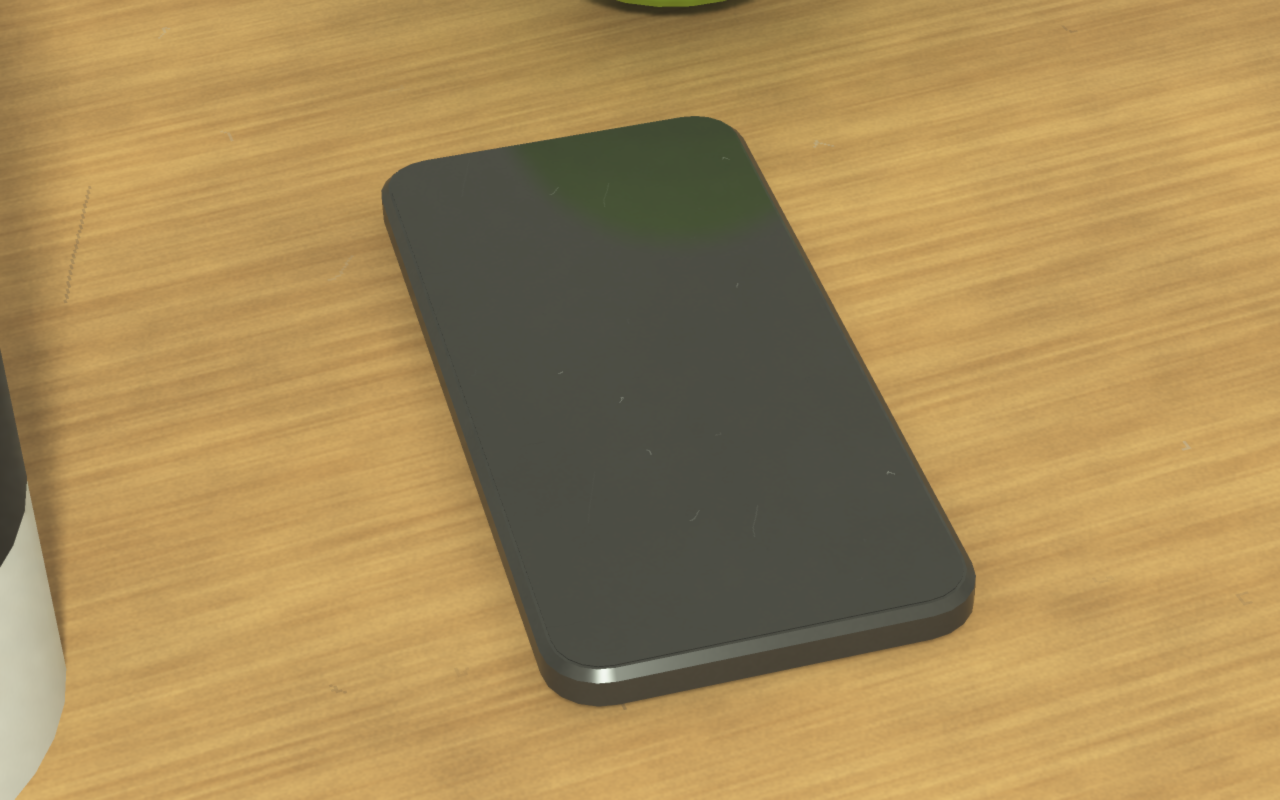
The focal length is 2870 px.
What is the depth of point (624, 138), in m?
0.56
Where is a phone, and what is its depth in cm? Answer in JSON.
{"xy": [666, 414], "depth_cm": 49.0}
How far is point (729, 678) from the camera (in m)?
0.45
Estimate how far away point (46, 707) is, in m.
0.44
